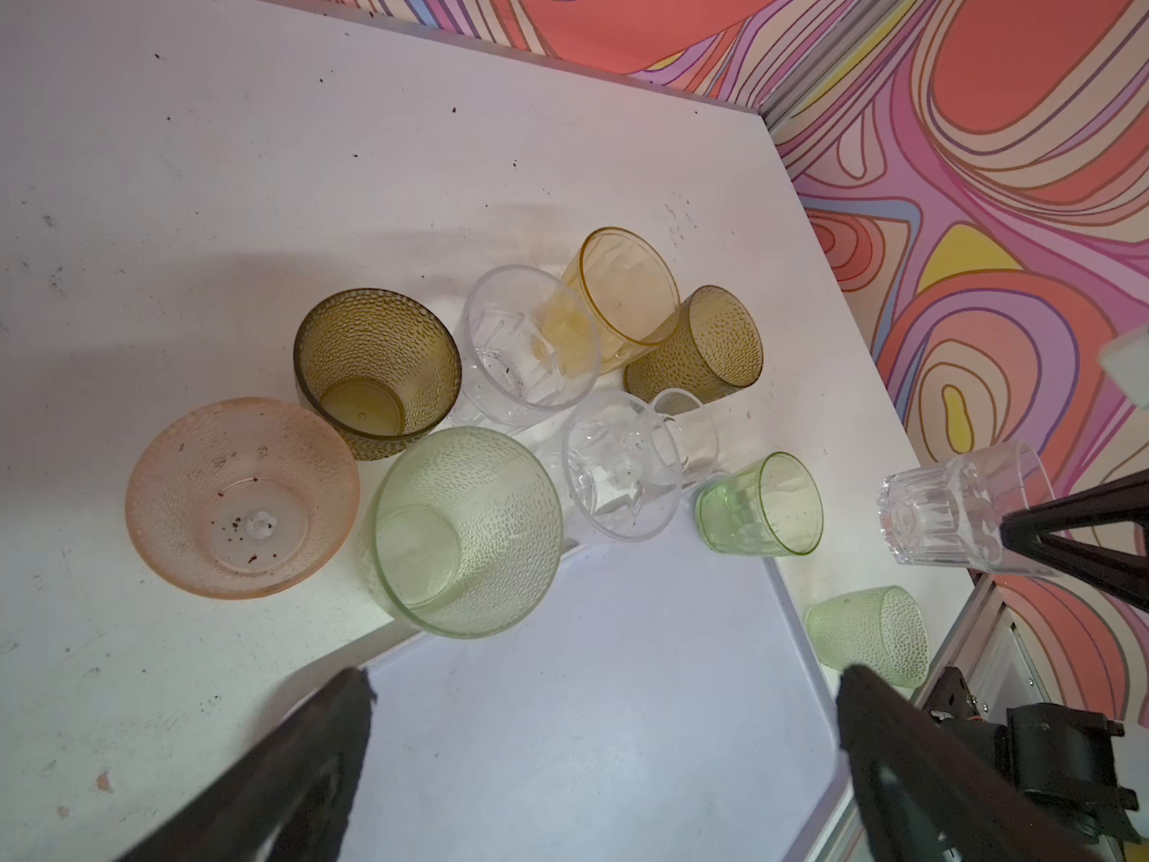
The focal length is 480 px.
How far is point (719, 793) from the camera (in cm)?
34.7
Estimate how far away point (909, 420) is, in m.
0.719
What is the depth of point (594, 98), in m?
0.512
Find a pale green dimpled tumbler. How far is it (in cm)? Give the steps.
Pixel: (865, 626)
Edge pixels: (815, 652), (926, 632)
Apparent size = √((926 - 815)² + (652 - 632)²) = 113 px
Real size ≈ 9.2 cm
Distance = focal length × real size / apparent size = 480 × 9.2 / 113 = 39.1 cm
